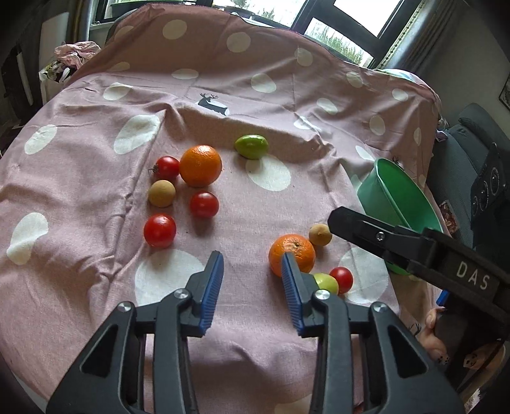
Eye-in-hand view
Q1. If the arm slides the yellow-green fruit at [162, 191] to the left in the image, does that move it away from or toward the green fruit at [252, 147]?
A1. away from

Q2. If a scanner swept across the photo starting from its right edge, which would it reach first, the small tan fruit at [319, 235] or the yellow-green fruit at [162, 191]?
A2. the small tan fruit

